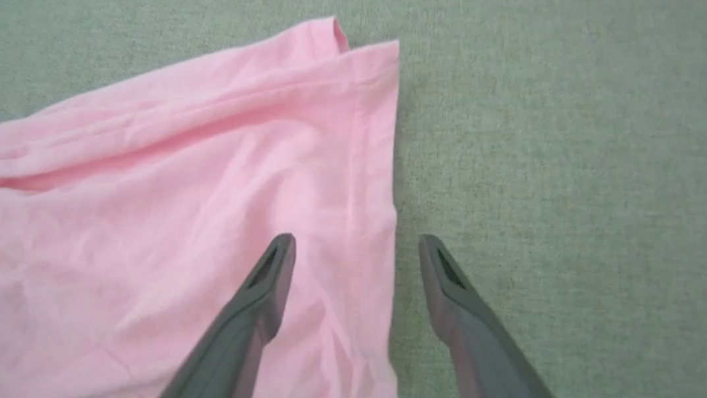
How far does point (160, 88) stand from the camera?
14.5cm

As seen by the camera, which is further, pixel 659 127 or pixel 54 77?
pixel 54 77

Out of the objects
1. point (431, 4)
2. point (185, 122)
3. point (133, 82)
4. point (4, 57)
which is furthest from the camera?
point (4, 57)

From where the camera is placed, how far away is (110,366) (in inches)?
4.62

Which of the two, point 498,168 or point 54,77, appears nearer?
point 498,168

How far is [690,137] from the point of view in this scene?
0.136 m

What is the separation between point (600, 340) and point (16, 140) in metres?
0.267

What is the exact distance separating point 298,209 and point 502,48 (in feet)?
0.420

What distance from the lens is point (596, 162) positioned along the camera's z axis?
137mm

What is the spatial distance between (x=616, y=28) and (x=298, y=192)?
0.587 ft

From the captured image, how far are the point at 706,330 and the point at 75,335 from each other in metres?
0.241

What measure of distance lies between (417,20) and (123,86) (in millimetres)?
149

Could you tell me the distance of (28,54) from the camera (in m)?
0.195

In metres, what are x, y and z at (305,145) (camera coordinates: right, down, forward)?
(-0.019, -0.021, 0.130)

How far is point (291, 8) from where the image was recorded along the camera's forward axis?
0.595 feet

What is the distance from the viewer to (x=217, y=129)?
5.28 inches

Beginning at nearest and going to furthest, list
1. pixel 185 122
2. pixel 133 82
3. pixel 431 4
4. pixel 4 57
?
pixel 185 122 → pixel 133 82 → pixel 431 4 → pixel 4 57

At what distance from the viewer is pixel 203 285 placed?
0.116m

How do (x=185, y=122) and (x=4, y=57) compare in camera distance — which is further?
(x=4, y=57)

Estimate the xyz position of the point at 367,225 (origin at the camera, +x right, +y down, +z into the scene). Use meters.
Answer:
(0.005, 0.010, 0.122)

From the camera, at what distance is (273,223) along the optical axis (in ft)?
0.398

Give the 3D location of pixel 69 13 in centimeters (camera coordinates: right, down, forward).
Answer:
(-18.4, -12.1, 20.4)

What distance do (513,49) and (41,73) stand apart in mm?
265
